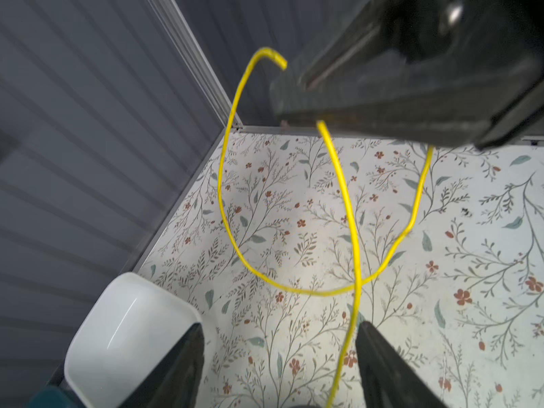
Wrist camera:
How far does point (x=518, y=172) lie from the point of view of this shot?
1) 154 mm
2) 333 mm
2
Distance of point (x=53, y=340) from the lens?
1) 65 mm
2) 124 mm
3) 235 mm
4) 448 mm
4
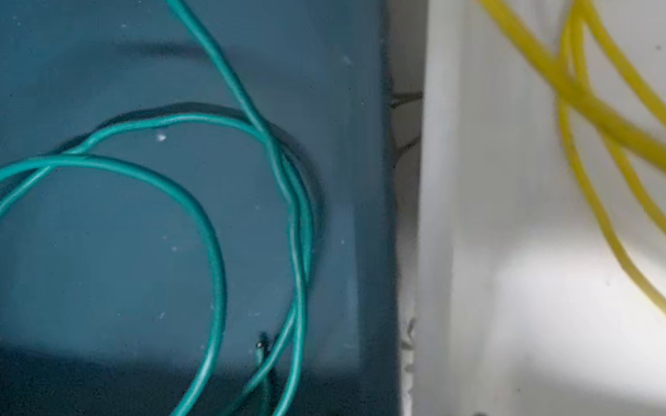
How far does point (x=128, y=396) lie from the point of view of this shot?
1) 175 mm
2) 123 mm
1
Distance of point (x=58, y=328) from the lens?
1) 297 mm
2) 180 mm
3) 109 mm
2
